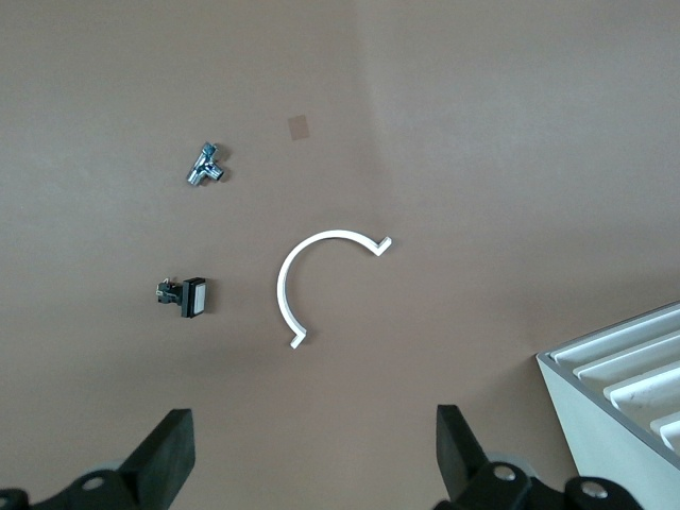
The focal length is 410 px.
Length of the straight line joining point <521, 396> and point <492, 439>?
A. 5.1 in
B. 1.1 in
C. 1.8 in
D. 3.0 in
D
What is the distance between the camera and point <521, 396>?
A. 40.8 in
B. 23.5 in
B
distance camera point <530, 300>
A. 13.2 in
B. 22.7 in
B
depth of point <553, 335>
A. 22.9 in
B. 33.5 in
A
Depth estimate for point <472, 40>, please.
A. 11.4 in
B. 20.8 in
B
